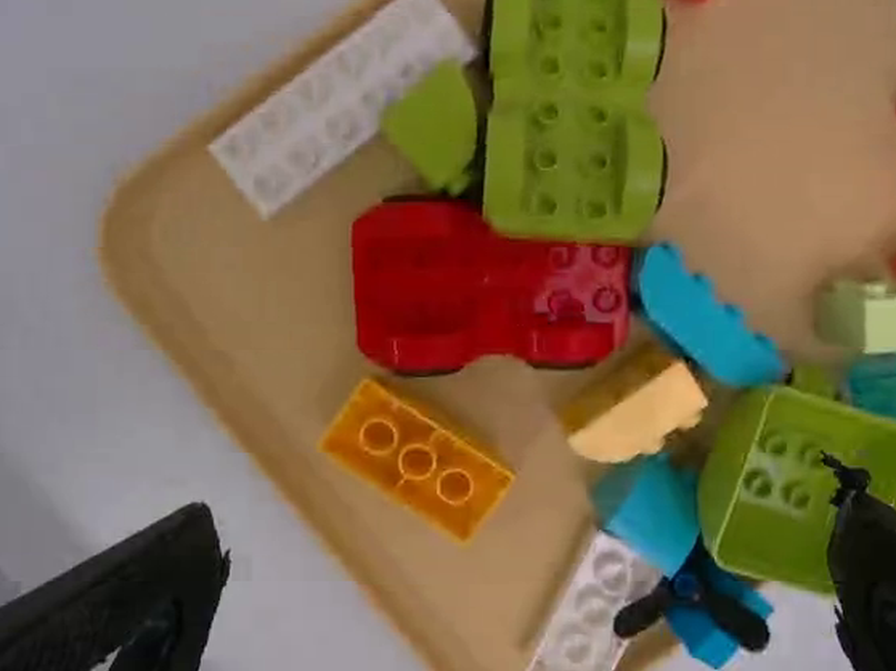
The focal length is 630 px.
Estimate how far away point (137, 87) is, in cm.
22.8
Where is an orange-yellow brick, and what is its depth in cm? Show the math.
Position in the image: (416, 458)
Edge pixels: (343, 406), (495, 506)
Span in pixels = sqrt((495 - 343)^2 + (506 - 406)^2) = 182 px
Real span ≈ 6.4 cm
Depth = focal length * real span / span in pixels = 630 * 6.4 / 182 = 22.2 cm
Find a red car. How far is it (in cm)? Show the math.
Position in the image: (419, 284)
Edge pixels: (354, 286), (630, 286)
Span in pixels = 630 - 354 = 276 px
Real span ≈ 9.5 cm
Depth = focal length * real span / span in pixels = 630 * 9.5 / 276 = 21.7 cm
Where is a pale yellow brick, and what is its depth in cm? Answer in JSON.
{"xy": [633, 405], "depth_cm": 21.5}
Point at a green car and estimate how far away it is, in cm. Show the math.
Position in the image: (574, 98)
Edge pixels: (491, 102), (645, 107)
Span in pixels = sqrt((645 - 491)^2 + (107 - 102)^2) = 154 px
Real span ≈ 5.0 cm
Depth = focal length * real span / span in pixels = 630 * 5.0 / 154 = 20.5 cm
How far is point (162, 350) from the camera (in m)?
0.224
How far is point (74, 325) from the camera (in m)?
0.234
